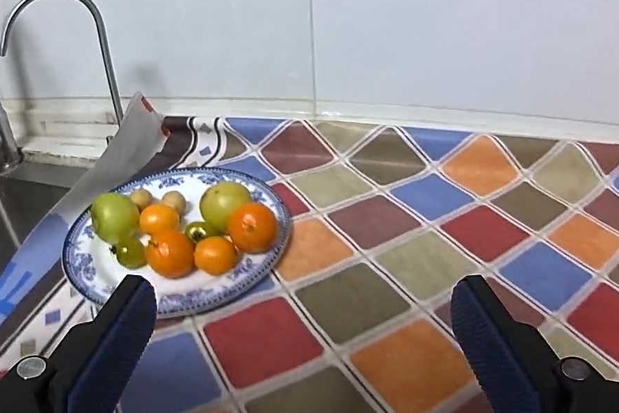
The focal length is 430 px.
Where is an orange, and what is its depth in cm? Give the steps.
Location: (252, 224)
Opposite edges: (228, 221), (276, 233)
Size in the image = sqrt((276 - 228)^2 + (233 - 221)^2) = 49 px
Physical size: about 4.1 cm
Depth = focal length * physical size / size in the image = 430 * 4.1 / 49 = 36.0 cm
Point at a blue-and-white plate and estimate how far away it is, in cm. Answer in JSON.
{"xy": [90, 265], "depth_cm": 34.7}
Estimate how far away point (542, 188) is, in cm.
43.5
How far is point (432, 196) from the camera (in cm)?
43.8
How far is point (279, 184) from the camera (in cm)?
47.1
